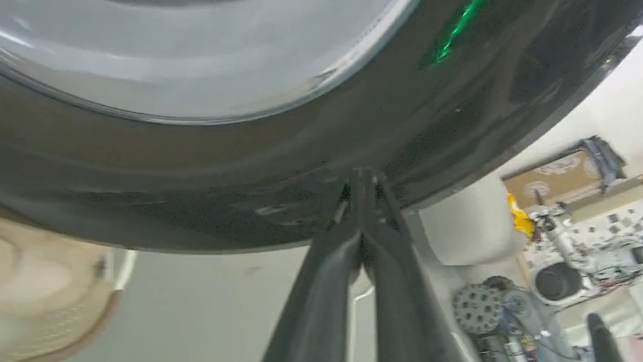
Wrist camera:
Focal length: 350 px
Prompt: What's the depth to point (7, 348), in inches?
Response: 15.1 in

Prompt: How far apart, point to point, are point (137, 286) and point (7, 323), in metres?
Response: 0.144 m

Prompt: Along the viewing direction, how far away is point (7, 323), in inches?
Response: 14.9 in

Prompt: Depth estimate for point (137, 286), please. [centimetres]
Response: 50.8 cm

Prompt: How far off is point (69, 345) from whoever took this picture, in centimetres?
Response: 39.7 cm

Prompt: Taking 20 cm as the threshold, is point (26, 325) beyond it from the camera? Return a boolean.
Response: true

